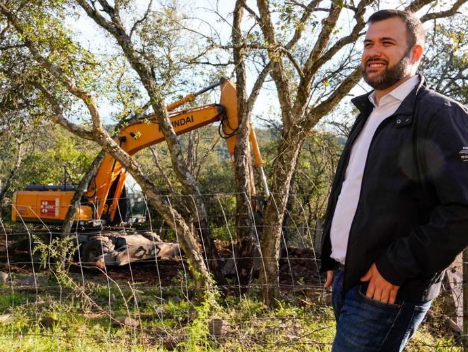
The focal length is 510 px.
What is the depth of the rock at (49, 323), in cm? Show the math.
Edge pixels: (38, 322), (58, 322)
Real size ~ 20.0 cm
Apparent size = 58 - 38 = 20 px
Depth = focal length * real size / apparent size = 510 * 20.0 / 20 = 510.0 cm
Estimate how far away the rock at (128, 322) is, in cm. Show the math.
Edge pixels: (114, 320), (139, 323)
Real size ~ 25.6 cm
Apparent size = sqrt((139 - 114)**2 + (323 - 320)**2) = 25 px
Depth = focal length * real size / apparent size = 510 * 25.6 / 25 = 522.2 cm
